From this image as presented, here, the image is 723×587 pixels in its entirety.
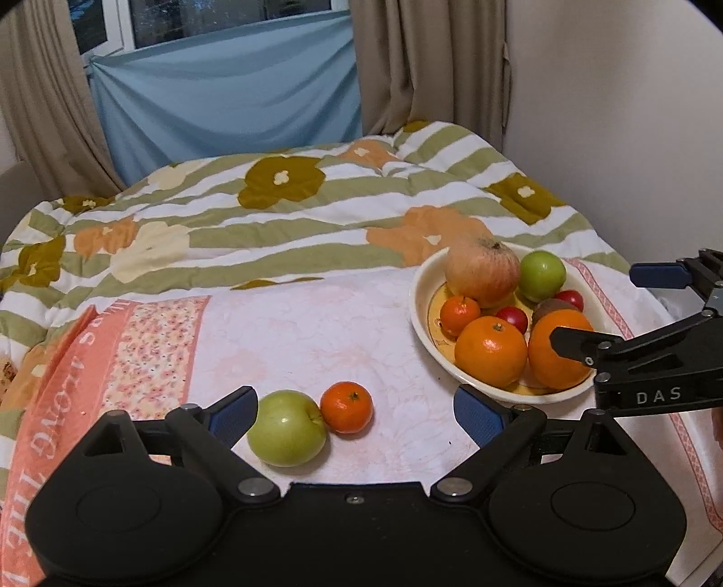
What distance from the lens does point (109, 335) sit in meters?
0.32

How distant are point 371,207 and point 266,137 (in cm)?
83.0

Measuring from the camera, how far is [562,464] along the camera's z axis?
6.1 centimetres

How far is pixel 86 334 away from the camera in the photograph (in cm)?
30.8

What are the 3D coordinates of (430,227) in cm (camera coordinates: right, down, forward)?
(17.0, -19.5, 73.5)

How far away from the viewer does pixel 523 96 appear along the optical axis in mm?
1007

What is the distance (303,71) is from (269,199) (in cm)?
75.0

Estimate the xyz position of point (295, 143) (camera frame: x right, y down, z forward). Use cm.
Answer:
(-26.3, -74.5, 133.0)

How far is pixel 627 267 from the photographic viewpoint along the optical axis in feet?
1.87

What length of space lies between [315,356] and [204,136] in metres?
1.36

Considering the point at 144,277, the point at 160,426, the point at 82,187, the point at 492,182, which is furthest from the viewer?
the point at 82,187

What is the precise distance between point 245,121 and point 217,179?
1.586 ft

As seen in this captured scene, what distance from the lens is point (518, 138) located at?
3.765ft

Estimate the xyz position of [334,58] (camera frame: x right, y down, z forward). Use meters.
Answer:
(-0.087, -1.051, 1.098)

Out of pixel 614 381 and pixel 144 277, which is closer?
pixel 614 381

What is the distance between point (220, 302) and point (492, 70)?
1.38 metres

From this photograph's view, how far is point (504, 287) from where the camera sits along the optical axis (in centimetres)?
27.7

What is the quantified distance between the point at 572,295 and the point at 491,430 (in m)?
0.25

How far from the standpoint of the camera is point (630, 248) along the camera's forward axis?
0.76 m

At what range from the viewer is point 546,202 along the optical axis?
75.3cm

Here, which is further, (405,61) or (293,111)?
(293,111)

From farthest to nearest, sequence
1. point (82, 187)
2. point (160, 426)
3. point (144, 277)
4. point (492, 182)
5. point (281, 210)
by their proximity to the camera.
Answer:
point (82, 187), point (492, 182), point (281, 210), point (144, 277), point (160, 426)

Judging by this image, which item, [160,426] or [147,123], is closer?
[160,426]
